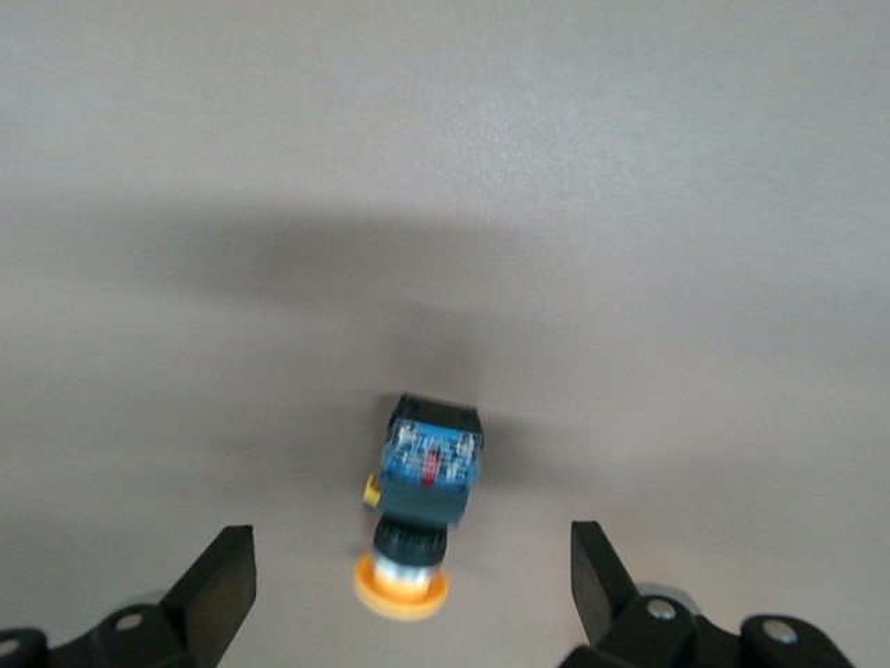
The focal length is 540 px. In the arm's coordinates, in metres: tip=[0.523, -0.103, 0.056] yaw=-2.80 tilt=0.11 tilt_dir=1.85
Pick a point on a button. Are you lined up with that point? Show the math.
Button: pixel (417, 512)
Where the gripper would land: (417, 492)
Gap right in the image ≈ -0.001 m
Gap up in the image ≈ -0.008 m
Image right, in the arm's axes = (cos(yaw), sin(yaw)) = (cos(-2.80), sin(-2.80)) = (-0.942, -0.335)
Image up, in the arm's axes = (-sin(yaw), cos(yaw)) = (0.335, -0.942)
Move = gap right · image right + gap up · image up = -0.001 · (-0.942, -0.335) + (-0.008) · (0.335, -0.942) = (-0.002, 0.008) m
New position = tip + move = (0.523, -0.103) + (-0.002, 0.008) = (0.521, -0.095) m
Length of the move = √((-0.002)² + 0.008²) = 0.008 m
Lined up (within 0.02 m)? 0.008 < 0.02, so yes
